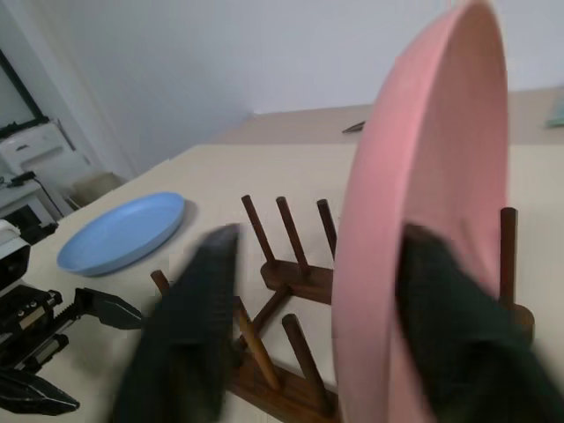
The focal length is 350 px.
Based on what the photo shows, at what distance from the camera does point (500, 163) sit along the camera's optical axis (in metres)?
0.193

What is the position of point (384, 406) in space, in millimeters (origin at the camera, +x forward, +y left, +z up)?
(76, -23, -43)

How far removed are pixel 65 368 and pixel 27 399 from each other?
5.02 inches

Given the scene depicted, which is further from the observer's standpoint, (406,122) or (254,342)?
(254,342)

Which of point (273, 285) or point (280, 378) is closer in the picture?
point (280, 378)

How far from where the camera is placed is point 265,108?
2.914 ft

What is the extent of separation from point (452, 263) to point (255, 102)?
0.878 m

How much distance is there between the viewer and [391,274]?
74 mm

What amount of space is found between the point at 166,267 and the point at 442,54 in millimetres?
399

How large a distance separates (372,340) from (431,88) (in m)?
0.058

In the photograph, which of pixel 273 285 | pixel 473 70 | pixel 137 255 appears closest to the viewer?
pixel 473 70

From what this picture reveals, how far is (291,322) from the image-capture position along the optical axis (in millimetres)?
181

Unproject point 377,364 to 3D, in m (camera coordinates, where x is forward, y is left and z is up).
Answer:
(0.075, -0.021, -0.033)

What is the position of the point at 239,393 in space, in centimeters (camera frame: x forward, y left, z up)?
(24.1, 2.7, -12.7)

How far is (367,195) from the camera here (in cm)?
7.8

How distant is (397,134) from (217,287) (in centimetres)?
5.2

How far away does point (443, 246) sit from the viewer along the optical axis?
0.259 feet

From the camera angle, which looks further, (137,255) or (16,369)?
(137,255)

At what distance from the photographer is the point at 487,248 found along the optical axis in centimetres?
20.4

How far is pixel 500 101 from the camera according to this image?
0.178m

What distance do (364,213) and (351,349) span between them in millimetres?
31

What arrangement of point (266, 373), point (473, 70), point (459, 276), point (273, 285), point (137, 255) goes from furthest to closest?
point (137, 255)
point (273, 285)
point (266, 373)
point (473, 70)
point (459, 276)

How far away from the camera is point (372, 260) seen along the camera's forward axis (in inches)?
3.00
